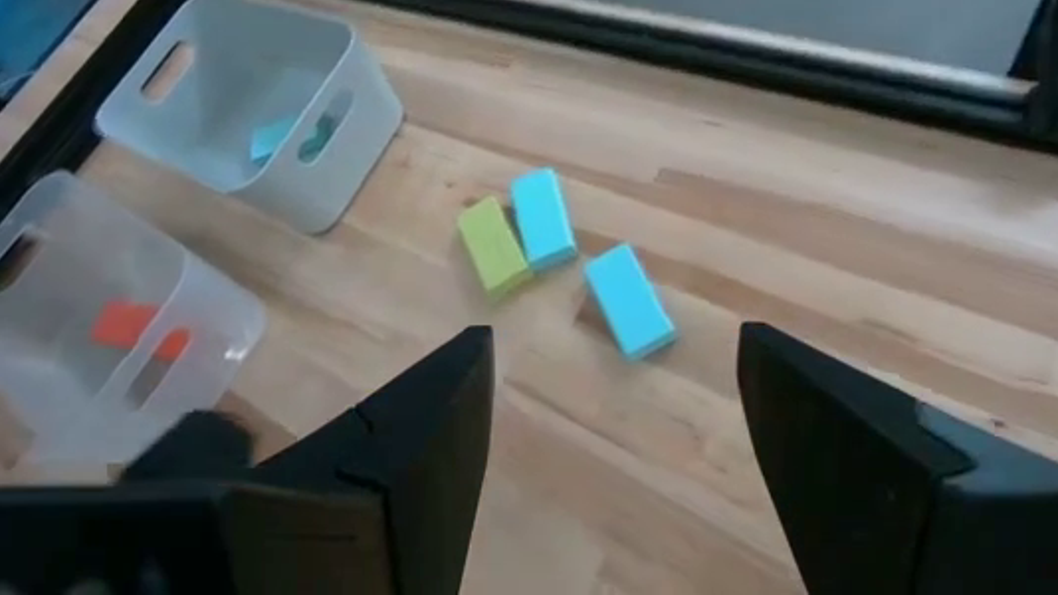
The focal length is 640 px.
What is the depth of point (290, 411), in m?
0.41
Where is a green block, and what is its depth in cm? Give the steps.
Position in the image: (492, 246)
Endpoints: (468, 258), (514, 236)
Span in pixels = sqrt((514 - 468)^2 + (258 - 236)^2) = 51 px
Actual span ≈ 3.2 cm
Distance from the camera = focal length * actual span / span in pixels = 640 * 3.2 / 51 = 40.2 cm
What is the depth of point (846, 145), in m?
0.37
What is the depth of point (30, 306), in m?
0.48
